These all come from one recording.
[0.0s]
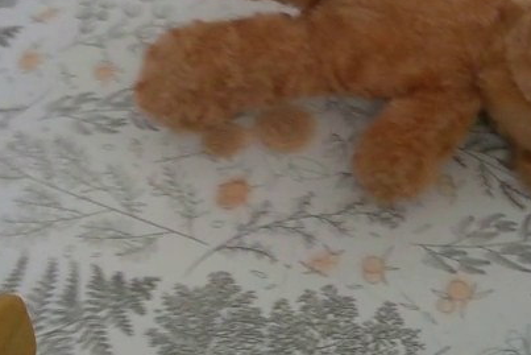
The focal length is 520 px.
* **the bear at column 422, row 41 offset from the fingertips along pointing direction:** 21.1 cm
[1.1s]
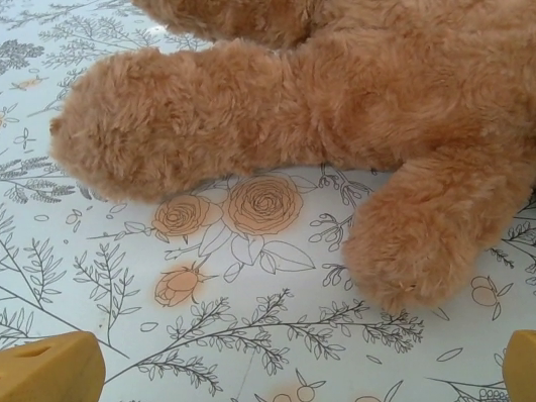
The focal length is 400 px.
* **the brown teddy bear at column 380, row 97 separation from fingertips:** 10.8 cm
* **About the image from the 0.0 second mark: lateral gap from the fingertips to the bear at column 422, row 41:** 7.2 cm to the right
